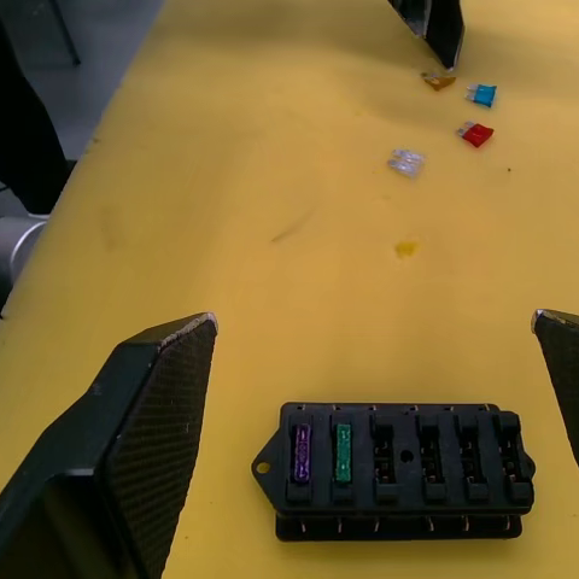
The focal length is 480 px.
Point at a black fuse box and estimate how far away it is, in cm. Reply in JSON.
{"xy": [346, 471], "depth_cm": 16.6}
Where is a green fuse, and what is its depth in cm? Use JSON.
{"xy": [343, 428], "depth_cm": 17.5}
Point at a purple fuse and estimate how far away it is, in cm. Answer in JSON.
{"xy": [300, 431], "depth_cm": 17.5}
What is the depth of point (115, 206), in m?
0.254
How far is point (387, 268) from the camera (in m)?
0.247
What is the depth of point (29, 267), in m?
0.234
